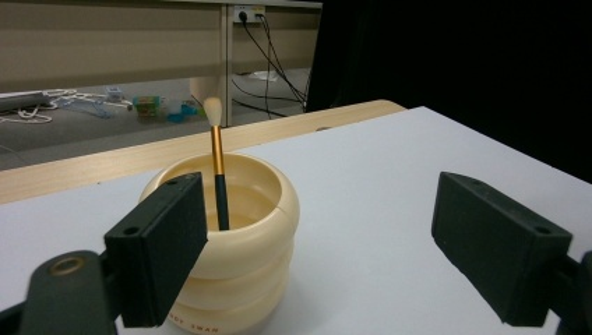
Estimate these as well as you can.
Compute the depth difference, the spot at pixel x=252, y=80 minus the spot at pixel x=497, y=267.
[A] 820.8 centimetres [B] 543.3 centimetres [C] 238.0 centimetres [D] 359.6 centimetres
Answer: C
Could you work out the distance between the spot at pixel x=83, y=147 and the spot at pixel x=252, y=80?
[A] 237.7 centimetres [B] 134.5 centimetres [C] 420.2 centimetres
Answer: B
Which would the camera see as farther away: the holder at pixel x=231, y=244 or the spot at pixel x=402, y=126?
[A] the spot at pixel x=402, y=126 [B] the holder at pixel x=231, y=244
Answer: A
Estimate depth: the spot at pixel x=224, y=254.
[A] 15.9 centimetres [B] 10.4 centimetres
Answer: A
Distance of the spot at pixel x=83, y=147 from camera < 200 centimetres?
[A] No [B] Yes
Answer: B
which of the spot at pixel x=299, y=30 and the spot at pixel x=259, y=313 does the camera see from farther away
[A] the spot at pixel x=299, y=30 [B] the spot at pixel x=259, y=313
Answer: A
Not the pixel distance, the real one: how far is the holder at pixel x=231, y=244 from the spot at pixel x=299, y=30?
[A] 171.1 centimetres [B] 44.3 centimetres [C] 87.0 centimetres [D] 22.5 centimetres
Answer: A
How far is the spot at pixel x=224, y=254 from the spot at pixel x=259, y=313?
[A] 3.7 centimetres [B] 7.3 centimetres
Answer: B
